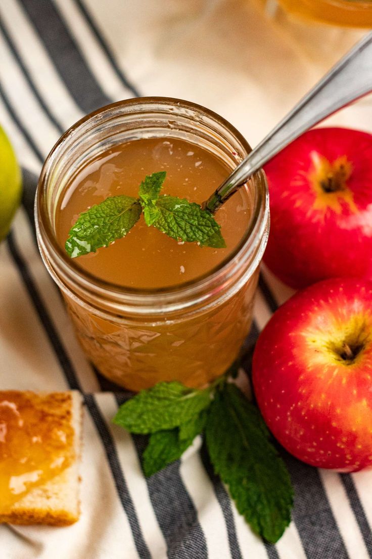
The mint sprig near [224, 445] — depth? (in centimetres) 34.1 centimetres
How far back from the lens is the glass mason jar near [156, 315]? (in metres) 0.292 metres
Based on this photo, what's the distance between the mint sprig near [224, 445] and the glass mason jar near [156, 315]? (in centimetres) 7.2 centimetres
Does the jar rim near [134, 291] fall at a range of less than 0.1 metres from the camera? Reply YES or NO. NO
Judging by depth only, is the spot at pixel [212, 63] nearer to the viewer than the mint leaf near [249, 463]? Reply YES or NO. NO
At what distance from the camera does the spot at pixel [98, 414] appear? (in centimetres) 34.8 centimetres
